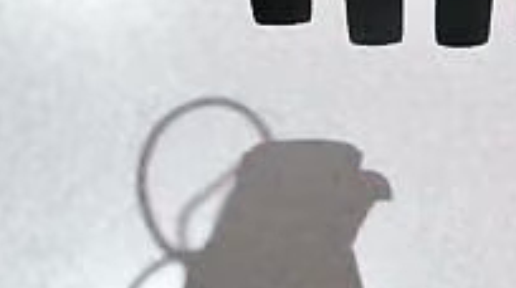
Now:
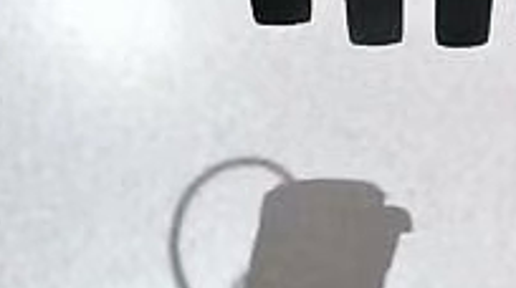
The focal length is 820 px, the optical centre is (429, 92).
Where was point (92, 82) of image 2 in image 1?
[12, 54]
